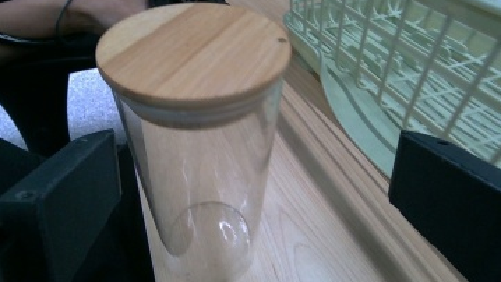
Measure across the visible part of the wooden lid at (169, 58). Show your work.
Actual span ≈ 6.4 cm
Edges: (97, 66), (289, 46)
Span in the image = √((289 − 97)² + (66 − 46)²) = 193 px
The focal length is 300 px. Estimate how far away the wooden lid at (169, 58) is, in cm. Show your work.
Depth = focal length × actual span ÷ span in the image = 300 × 6.4 ÷ 193 = 9.9 cm
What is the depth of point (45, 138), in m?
0.488
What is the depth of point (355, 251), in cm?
20.9
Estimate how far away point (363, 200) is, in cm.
23.9
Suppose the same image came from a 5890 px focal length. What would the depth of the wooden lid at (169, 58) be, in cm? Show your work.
Depth = focal length × actual span ÷ span in the image = 5890 × 6.4 ÷ 193 = 195.3 cm
